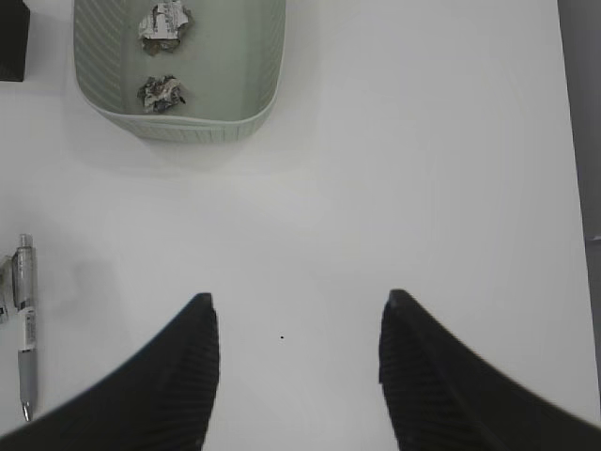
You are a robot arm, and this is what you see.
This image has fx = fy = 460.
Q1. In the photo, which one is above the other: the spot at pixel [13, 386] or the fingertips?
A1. the fingertips

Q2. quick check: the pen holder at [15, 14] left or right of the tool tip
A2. left

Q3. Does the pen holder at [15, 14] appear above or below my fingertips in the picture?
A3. above

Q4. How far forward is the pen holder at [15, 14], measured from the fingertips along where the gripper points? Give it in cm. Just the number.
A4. 34.5

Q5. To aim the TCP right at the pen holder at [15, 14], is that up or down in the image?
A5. up

